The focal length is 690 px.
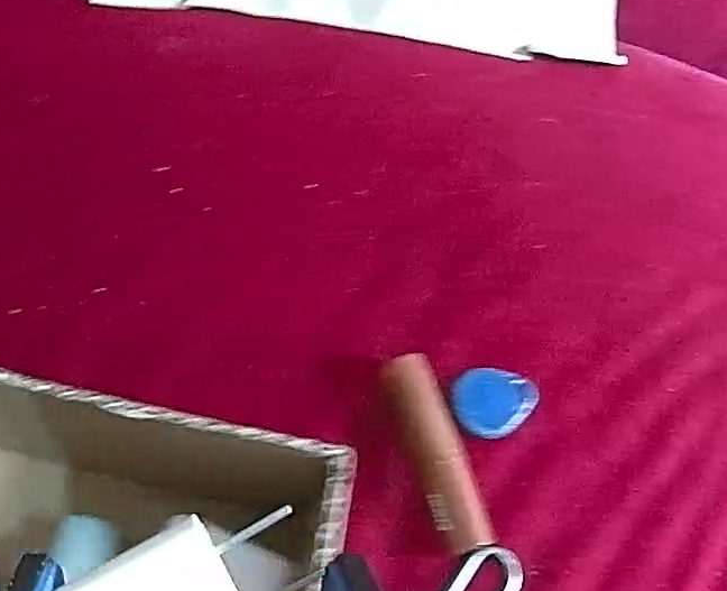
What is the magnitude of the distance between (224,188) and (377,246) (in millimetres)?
69

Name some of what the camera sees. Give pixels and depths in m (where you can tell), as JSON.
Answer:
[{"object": "cardboard box", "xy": [327, 547]}, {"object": "sofa", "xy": [601, 243], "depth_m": 0.314}]

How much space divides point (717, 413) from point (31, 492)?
289 millimetres

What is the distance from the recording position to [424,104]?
338mm

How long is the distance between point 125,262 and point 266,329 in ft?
0.207

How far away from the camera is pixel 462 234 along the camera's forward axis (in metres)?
0.299

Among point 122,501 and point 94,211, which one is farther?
point 94,211

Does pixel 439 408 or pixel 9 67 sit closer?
pixel 439 408

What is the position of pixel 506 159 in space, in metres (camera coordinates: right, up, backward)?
(0.072, 0.067, -0.329)

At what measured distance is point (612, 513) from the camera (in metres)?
0.250

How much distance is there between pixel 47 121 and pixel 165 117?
56 millimetres

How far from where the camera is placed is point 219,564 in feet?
0.342

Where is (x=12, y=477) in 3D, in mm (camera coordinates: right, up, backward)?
(-119, -61, -206)

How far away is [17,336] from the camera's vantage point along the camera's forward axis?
0.773 ft

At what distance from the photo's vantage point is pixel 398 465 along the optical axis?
24.2cm

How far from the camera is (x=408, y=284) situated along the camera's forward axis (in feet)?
0.923

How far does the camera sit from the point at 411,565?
22.5cm
